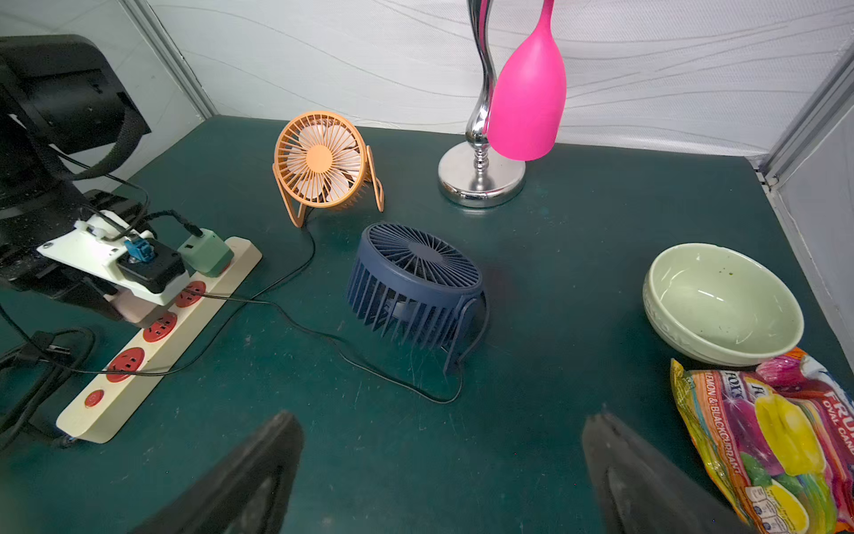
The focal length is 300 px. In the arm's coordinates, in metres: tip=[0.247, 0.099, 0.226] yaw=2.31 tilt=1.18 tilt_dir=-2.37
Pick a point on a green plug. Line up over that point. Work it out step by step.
Green plug: at (206, 252)
Spot straight below the gripper: (460, 500)
Gap right in the image ≈ -0.306 m
Gap up in the image ≈ 0.228 m
Image right, in the arm's axes = (cos(yaw), sin(yaw)) = (cos(2.31), sin(2.31)) = (-0.674, 0.739)
Image up, in the arm's axes = (-sin(yaw), cos(yaw)) = (-0.739, -0.674)
Move = gap right * image right + gap up * image up = -0.306 * (-0.674, 0.739) + 0.228 * (-0.739, -0.674) = (0.038, -0.380) m
Goal = tip + move = (0.247, 0.099) + (0.038, -0.380) = (0.285, -0.281) m
Length of the move = sqrt(0.038^2 + (-0.380)^2) = 0.382 m
Lined up to begin with (within 0.02 m)? 0.382 >= 0.02, so no
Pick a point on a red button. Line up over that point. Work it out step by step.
Red button: at (96, 395)
Spot straight below the gripper: (460, 500)
Gap right in the image ≈ -0.378 m
Gap up in the image ≈ 0.081 m
Image right, in the arm's axes = (cos(yaw), sin(yaw)) = (cos(2.31), sin(2.31)) = (-0.674, 0.739)
Image up, in the arm's axes = (-sin(yaw), cos(yaw)) = (-0.739, -0.674)
Move = gap right * image right + gap up * image up = -0.378 * (-0.674, 0.739) + 0.081 * (-0.739, -0.674) = (0.195, -0.334) m
Goal = tip + move = (0.247, 0.099) + (0.195, -0.334) = (0.442, -0.235) m
Length of the move = sqrt(0.195^2 + (-0.334)^2) = 0.387 m
Lined up to begin with (within 0.02 m)? 0.387 >= 0.02, so no
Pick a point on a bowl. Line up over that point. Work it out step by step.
Bowl: at (722, 310)
Spot straight below the gripper: (460, 500)
Gap right in the image ≈ 0.281 m
Gap up in the image ≈ 0.147 m
Image right, in the arm's axes = (cos(yaw), sin(yaw)) = (cos(2.31), sin(2.31)) = (-0.674, 0.739)
Image up, in the arm's axes = (-sin(yaw), cos(yaw)) = (-0.739, -0.674)
Move = gap right * image right + gap up * image up = 0.281 * (-0.674, 0.739) + 0.147 * (-0.739, -0.674) = (-0.298, 0.109) m
Goal = tip + move = (0.247, 0.099) + (-0.298, 0.109) = (-0.051, 0.208) m
Length of the move = sqrt((-0.298)^2 + 0.109^2) = 0.317 m
Lined up to begin with (within 0.02 m)? 0.317 >= 0.02, so no
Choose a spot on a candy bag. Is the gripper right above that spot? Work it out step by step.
Candy bag: at (769, 421)
Spot straight below the gripper: (460, 500)
Gap right in the image ≈ 0.230 m
Gap up in the image ≈ 0.038 m
Image right, in the arm's axes = (cos(yaw), sin(yaw)) = (cos(2.31), sin(2.31)) = (-0.674, 0.739)
Image up, in the arm's axes = (-sin(yaw), cos(yaw)) = (-0.739, -0.674)
Move = gap right * image right + gap up * image up = 0.230 * (-0.674, 0.739) + 0.038 * (-0.739, -0.674) = (-0.183, 0.144) m
Goal = tip + move = (0.247, 0.099) + (-0.183, 0.144) = (0.064, 0.243) m
Length of the move = sqrt((-0.183)^2 + 0.144^2) = 0.233 m
Lined up (within 0.02 m)? 0.233 >= 0.02, so no
